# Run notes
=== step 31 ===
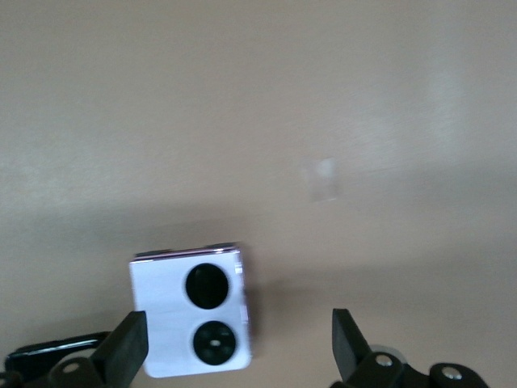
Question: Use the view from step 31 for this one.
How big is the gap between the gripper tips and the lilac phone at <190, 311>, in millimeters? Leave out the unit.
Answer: 64

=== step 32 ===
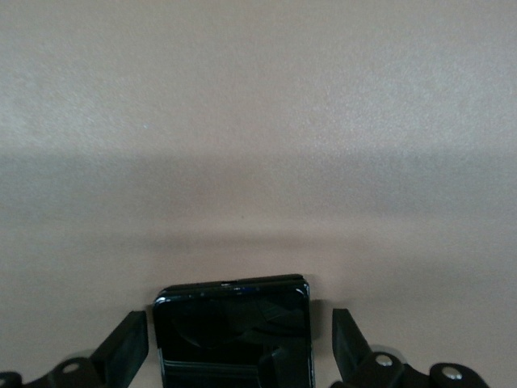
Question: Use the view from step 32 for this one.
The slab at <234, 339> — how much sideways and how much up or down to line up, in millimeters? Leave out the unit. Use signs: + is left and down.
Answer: 2, 2

